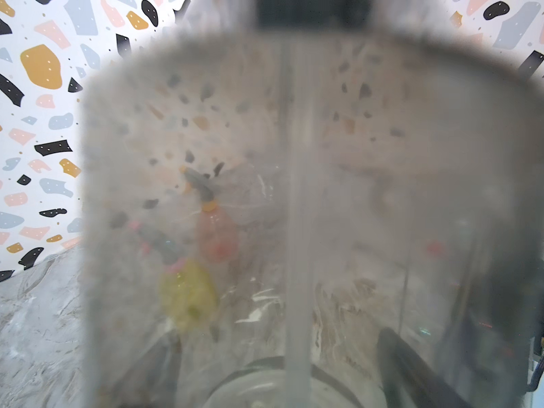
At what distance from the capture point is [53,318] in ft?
1.352

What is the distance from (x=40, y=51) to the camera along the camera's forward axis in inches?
16.96

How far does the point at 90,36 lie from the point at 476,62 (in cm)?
74.1

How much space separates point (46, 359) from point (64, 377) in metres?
0.049

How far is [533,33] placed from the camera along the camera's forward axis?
1.422 feet

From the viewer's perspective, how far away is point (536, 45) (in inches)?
17.33

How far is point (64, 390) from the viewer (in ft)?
1.075

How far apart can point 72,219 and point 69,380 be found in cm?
34.1

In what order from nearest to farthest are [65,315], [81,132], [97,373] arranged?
[97,373]
[65,315]
[81,132]

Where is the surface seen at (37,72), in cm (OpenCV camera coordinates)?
(-41.9, -22.1, 43.7)

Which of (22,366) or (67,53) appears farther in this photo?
(67,53)

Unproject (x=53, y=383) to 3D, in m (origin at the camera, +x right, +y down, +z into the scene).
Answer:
(-0.317, 0.244, 0.334)

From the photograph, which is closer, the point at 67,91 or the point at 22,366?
the point at 22,366

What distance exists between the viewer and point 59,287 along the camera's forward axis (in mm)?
460

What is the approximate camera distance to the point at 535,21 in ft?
1.393

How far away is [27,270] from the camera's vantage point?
0.493 metres

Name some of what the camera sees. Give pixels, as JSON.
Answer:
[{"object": "pink bottle", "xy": [216, 237]}, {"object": "orange-trigger nozzle", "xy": [199, 184]}]

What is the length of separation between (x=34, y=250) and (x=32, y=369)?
10.63 inches
